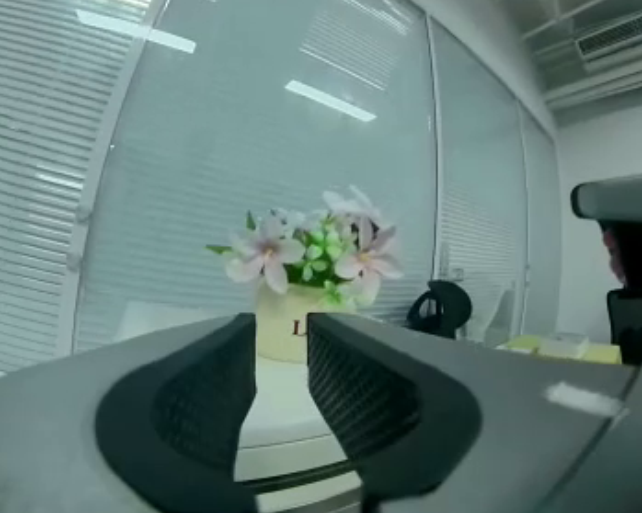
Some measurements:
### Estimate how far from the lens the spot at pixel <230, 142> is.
around 23.3 in

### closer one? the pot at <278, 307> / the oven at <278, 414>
the oven

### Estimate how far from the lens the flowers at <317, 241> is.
around 9.6 in

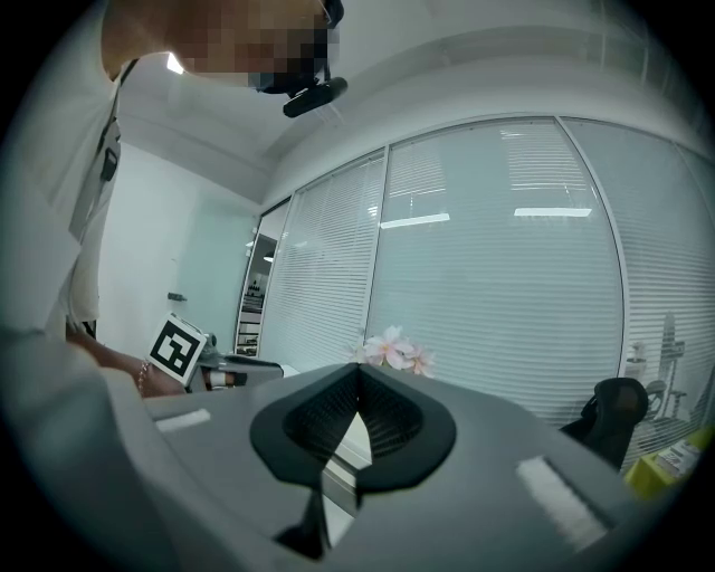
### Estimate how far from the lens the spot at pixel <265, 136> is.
around 71.1 in

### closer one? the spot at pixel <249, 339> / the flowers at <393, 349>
the flowers at <393, 349>

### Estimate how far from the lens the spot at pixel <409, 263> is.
around 28.9 in

